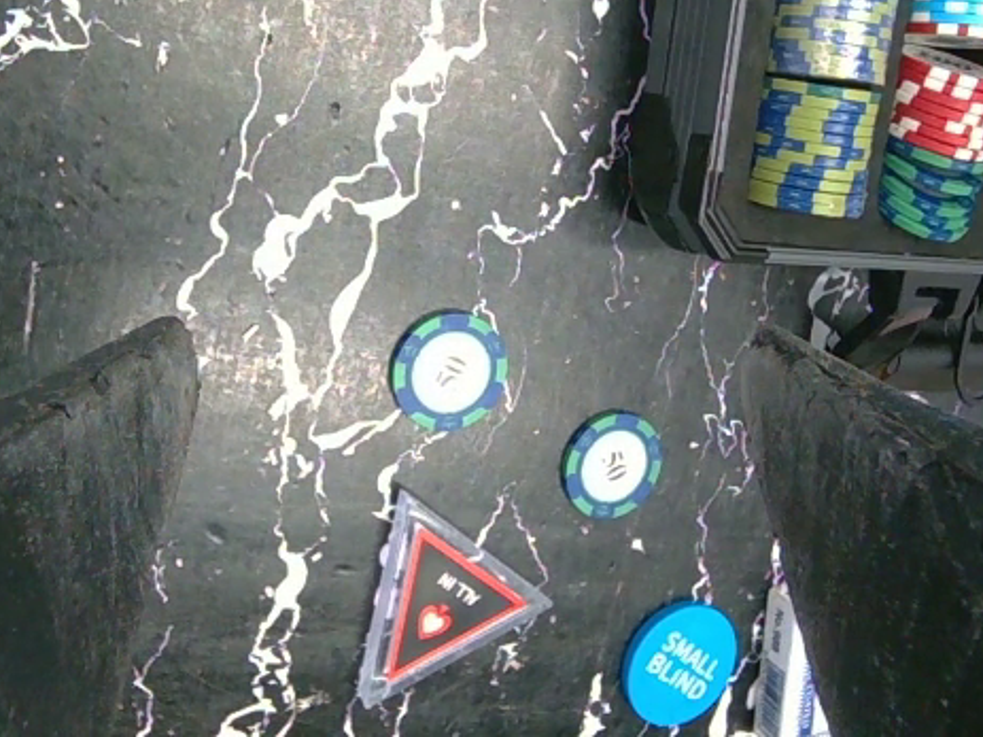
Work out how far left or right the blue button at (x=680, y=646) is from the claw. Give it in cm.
8.0 cm to the right
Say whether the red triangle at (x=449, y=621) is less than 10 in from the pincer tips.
yes
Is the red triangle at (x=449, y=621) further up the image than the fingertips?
no
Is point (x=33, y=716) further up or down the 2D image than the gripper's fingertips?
down
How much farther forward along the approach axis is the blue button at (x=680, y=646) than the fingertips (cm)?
2.2 cm
